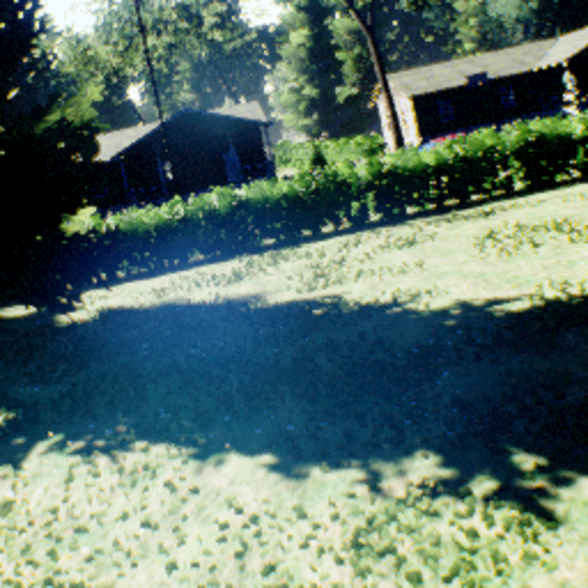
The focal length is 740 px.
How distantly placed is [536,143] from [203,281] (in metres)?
12.7

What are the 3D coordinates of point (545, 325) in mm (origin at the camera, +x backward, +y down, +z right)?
(-11341, 356, 3565)

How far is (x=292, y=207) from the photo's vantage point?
25.0m

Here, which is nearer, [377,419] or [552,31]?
[377,419]

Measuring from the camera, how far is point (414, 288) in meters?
15.3

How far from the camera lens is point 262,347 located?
13155 millimetres

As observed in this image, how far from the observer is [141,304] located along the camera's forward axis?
19.1 m

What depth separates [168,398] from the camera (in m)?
11.4

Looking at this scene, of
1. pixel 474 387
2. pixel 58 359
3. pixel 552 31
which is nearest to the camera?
pixel 474 387

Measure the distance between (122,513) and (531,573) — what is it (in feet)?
13.1

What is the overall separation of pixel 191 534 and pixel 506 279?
9128 millimetres

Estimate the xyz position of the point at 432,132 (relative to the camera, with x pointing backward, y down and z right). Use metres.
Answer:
(-58.62, -13.07, 10.79)

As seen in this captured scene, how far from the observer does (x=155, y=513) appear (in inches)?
313

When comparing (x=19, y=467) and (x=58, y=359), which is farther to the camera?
(x=58, y=359)

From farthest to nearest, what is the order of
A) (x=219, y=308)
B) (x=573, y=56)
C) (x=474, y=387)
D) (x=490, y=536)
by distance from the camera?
(x=573, y=56) → (x=219, y=308) → (x=474, y=387) → (x=490, y=536)

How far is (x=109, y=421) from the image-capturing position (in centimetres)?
1092

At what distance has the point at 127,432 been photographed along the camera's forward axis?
10.3 metres

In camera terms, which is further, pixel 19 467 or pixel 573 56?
pixel 573 56

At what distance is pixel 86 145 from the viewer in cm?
1512

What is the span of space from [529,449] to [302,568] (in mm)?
2693

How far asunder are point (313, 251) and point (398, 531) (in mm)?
15578

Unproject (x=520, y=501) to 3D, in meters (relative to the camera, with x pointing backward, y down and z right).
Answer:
(-7.02, 1.74, 1.91)

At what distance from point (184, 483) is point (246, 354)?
4.57m
